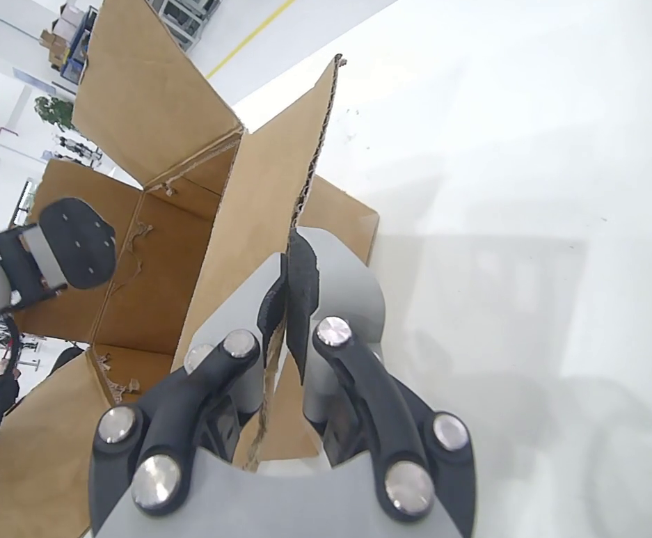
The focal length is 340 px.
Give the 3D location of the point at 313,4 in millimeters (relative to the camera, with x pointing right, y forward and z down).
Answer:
(-78, 1981, -1650)

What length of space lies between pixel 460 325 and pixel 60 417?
0.349 meters

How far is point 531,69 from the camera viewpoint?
0.851ft

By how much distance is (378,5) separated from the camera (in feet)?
4.887

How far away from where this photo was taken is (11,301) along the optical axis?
0.186 m

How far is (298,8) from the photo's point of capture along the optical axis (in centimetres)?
212.5

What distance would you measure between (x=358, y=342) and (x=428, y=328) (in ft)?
0.657

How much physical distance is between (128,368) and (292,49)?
2244mm

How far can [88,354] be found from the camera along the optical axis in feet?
1.173

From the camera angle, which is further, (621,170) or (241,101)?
(241,101)

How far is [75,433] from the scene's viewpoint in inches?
10.06

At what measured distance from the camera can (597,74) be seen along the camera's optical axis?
0.224 meters

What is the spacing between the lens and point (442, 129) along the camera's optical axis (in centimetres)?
30.6

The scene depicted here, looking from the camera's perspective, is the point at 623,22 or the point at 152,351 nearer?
the point at 623,22

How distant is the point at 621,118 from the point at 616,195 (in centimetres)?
5.2

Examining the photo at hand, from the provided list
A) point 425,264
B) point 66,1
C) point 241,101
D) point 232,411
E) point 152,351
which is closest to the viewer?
point 232,411

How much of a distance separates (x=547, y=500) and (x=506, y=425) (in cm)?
4.1

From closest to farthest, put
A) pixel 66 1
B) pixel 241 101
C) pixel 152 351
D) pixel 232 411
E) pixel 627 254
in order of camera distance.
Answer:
1. pixel 232 411
2. pixel 627 254
3. pixel 152 351
4. pixel 241 101
5. pixel 66 1

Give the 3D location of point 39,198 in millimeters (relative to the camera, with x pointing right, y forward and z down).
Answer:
(-329, 340, -79)

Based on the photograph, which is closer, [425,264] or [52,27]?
[425,264]

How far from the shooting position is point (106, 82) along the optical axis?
0.265m

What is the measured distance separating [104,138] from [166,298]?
21.1 cm

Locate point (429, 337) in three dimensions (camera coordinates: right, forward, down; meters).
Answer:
(0.077, 0.263, 0.053)
